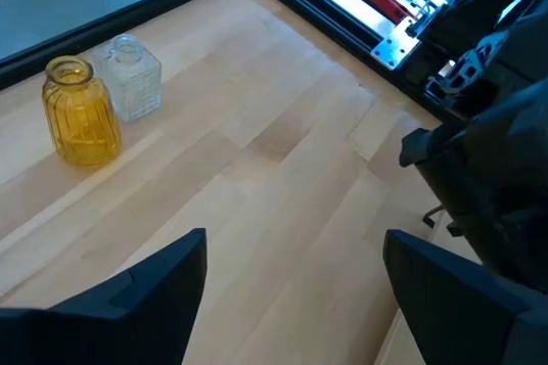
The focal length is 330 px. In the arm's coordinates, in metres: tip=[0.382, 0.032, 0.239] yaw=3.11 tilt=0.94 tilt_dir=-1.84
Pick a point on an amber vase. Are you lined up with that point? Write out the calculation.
Amber vase: pixel (83, 124)
Spot straight below the gripper: (194, 336)
Error right in the picture ≈ -0.132 m
Error up in the picture ≈ 0.170 m
Picture right, in the arm's axes = (cos(yaw), sin(yaw)) = (cos(3.11), sin(3.11)) = (-1.000, 0.032)
Picture up, in the arm's axes = (-sin(yaw), cos(yaw)) = (-0.032, -1.000)
Move = error right × picture right + error up × picture up = -0.132 × (-1.000, 0.032) + 0.170 × (-0.032, -1.000) = (0.127, -0.174) m
Goal = tip + move = (0.382, 0.032) + (0.127, -0.174) = (0.509, -0.142) m
Length of the move = √(0.127² + (-0.174)²) = 0.215 m
Lined up (within 0.02 m)? 0.215 ≥ 0.02, so no
